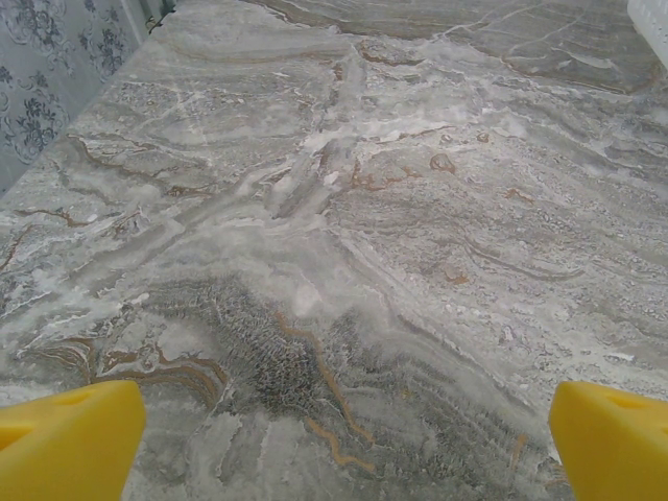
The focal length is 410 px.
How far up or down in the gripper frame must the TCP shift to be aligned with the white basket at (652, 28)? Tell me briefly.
Target offset 3.5 in up.
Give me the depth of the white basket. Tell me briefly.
Close to 10.5 in.
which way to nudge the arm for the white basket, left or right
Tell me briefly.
Right, as far as I can tell.
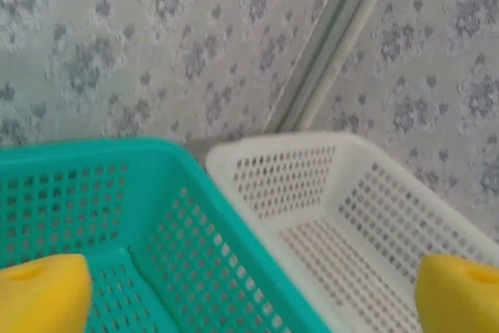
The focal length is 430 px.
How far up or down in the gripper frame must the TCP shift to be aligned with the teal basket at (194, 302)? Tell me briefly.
Target offset 8.2 in down.
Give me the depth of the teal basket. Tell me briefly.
Close to 13.4 in.
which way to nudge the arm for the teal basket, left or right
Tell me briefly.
Left, as far as I can tell.
